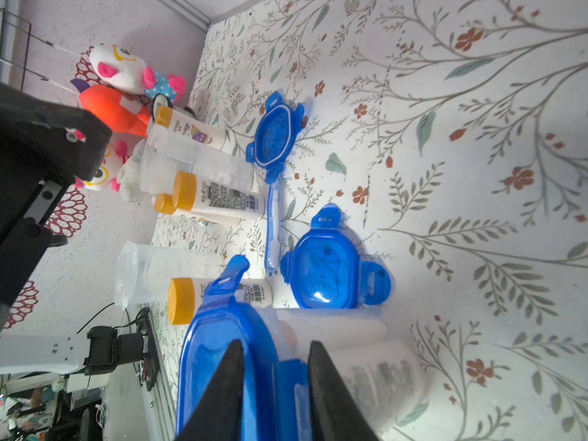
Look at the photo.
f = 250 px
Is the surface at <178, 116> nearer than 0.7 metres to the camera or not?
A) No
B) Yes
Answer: B
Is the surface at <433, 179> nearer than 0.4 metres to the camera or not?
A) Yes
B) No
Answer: A
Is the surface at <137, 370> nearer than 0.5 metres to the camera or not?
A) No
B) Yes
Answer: A
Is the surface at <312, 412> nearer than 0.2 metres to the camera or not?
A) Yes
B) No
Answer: A
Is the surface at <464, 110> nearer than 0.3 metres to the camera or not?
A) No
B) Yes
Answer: B
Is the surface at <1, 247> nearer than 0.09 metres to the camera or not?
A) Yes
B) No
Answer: B
